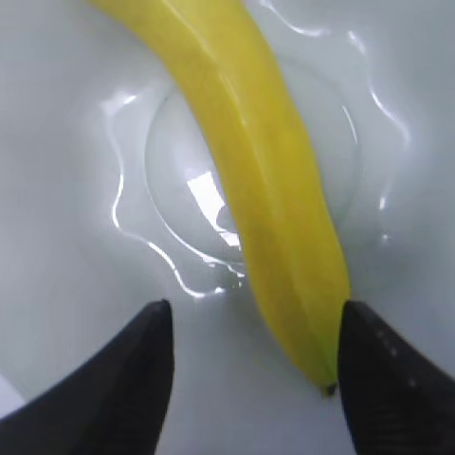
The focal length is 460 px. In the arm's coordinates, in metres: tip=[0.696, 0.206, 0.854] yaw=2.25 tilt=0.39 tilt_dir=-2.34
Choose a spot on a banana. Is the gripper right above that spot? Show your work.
Banana: pixel (208, 42)
Where the gripper would land: (259, 314)
Error right in the image: about -0.017 m
Error up in the image: about 0.091 m
Image right, in the arm's axes = (cos(yaw), sin(yaw)) = (cos(2.25), sin(2.25)) = (-0.628, 0.778)
Image up, in the arm's axes = (-sin(yaw), cos(yaw)) = (-0.778, -0.628)
Move = error right * image right + error up * image up = -0.017 * (-0.628, 0.778) + 0.091 * (-0.778, -0.628) = (-0.060, -0.070) m
Target = tip + move = (0.696, 0.206) + (-0.060, -0.070) = (0.636, 0.136) m
Length of the move = sqrt((-0.060)^2 + (-0.070)^2) = 0.092 m
Lined up (within 0.02 m)? 0.092 >= 0.02, so no
